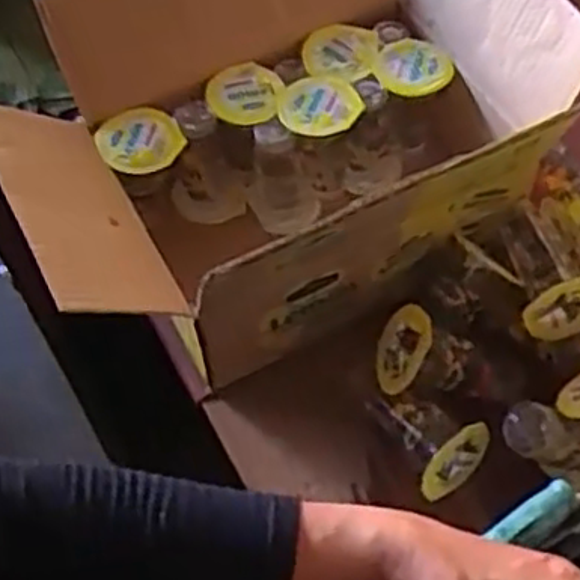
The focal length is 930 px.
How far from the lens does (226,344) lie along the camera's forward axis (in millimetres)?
783

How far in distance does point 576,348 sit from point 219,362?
12.11 inches

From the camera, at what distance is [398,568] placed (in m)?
0.47

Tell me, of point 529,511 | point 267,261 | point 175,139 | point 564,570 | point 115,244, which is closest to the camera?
point 564,570

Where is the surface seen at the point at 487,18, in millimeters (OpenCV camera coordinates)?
(179, -245, 822)

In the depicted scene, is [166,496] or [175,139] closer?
[166,496]

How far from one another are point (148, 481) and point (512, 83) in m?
0.50

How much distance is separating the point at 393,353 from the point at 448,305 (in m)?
0.07

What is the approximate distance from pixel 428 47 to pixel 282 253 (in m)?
0.32

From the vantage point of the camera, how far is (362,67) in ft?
2.80

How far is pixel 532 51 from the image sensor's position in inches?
30.59

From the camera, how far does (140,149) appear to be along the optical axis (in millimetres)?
805

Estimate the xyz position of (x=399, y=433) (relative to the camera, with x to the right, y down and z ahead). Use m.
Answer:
(0.091, 0.118, 0.777)

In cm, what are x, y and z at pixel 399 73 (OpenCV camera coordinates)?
(10.2, -20.1, 84.8)

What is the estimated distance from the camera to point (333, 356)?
0.83 m

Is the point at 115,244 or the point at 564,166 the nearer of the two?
the point at 115,244

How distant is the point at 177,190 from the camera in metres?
0.90

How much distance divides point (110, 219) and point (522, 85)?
1.214 ft

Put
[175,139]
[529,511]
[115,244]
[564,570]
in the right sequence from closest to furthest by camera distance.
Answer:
[564,570] < [529,511] < [115,244] < [175,139]

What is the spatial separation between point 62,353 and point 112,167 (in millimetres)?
317

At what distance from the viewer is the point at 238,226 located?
923 mm

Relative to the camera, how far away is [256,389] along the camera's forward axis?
848 millimetres

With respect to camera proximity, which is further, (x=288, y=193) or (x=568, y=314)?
(x=288, y=193)
